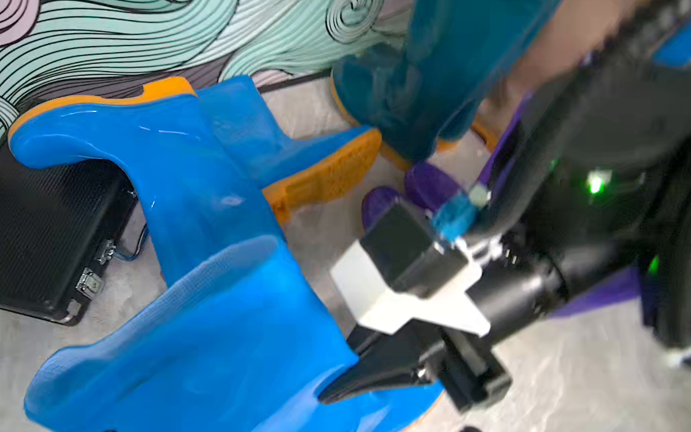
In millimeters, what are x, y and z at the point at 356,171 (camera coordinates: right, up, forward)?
(11, 61, 533)

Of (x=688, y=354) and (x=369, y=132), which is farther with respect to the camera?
(x=369, y=132)

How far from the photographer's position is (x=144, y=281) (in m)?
0.43

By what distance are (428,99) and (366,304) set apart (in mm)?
421

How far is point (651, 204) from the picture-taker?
0.17 m

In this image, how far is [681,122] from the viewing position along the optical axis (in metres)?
0.16

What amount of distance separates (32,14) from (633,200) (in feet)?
2.13

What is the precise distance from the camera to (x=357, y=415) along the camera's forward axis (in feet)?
0.74

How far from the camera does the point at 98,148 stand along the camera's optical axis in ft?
1.26

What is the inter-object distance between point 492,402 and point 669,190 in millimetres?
119

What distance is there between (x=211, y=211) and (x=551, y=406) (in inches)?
18.85

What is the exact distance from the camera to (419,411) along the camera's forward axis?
244mm

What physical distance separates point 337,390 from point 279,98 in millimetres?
546

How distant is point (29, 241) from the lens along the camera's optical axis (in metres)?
0.37

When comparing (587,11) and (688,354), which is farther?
(587,11)

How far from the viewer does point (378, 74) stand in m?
0.60

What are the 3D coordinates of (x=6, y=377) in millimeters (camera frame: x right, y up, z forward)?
(-417, -185, 340)

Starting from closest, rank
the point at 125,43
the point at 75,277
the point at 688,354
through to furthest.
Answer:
the point at 688,354, the point at 75,277, the point at 125,43

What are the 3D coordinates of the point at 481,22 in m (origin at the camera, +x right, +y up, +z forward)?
(0.140, 0.193, 0.418)

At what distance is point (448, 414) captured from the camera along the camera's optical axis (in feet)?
1.38

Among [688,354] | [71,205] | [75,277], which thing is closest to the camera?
[688,354]

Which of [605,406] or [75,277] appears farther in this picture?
[605,406]

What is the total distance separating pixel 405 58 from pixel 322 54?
0.777 ft
